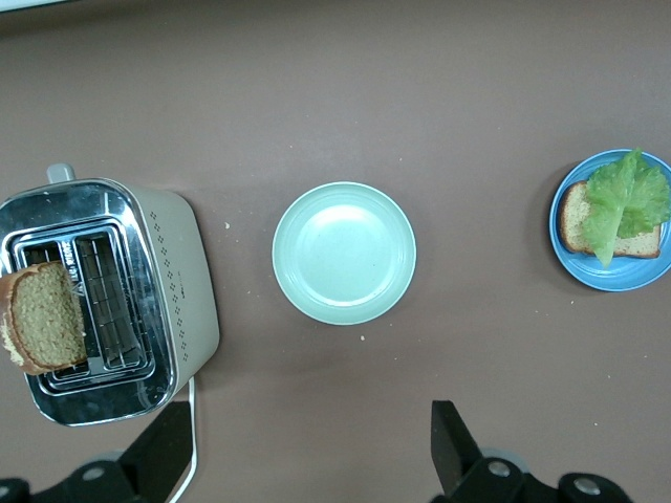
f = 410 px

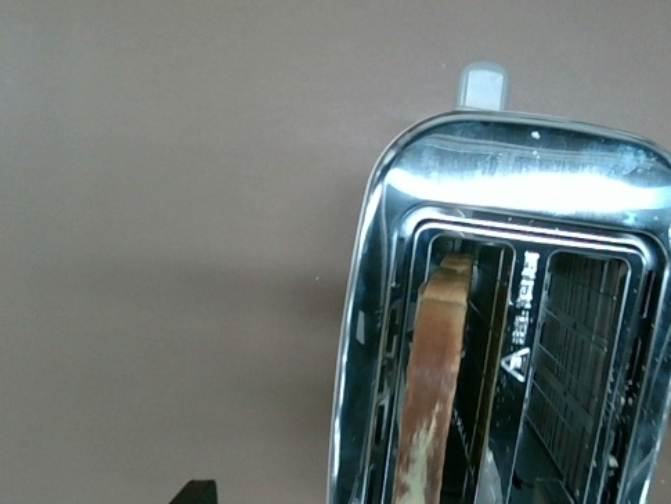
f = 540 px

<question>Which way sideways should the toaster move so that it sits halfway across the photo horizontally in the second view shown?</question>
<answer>Left</answer>
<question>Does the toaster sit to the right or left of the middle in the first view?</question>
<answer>Left</answer>
